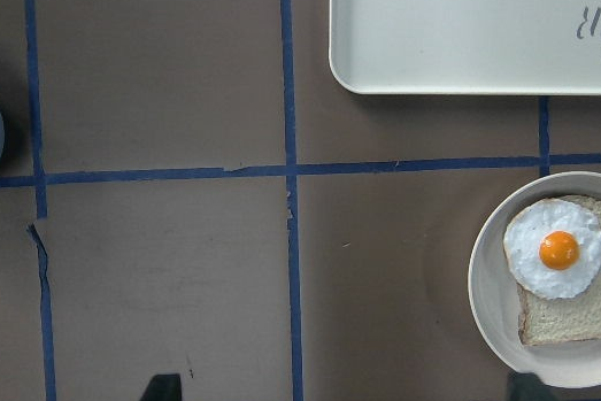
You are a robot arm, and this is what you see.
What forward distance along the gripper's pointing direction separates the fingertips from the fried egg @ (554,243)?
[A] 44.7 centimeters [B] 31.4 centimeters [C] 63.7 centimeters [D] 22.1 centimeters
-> [B]
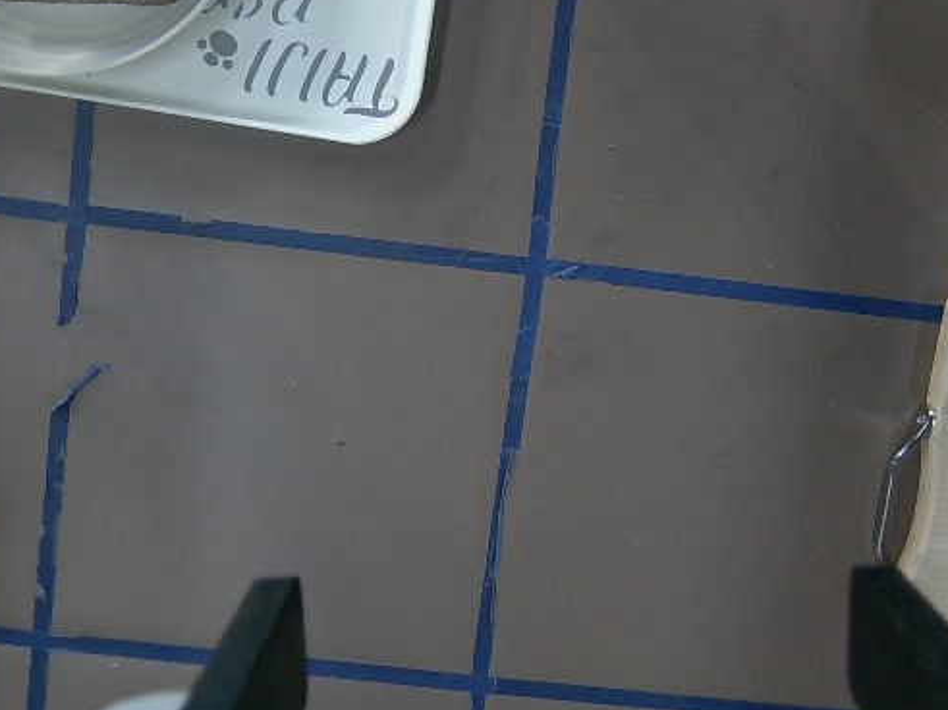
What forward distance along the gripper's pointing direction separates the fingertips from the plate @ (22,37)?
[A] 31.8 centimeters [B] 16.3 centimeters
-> [A]
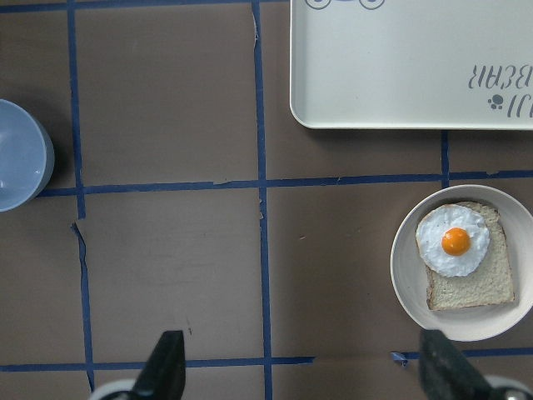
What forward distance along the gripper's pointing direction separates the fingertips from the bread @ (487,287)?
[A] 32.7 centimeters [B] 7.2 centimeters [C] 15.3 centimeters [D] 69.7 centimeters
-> [A]
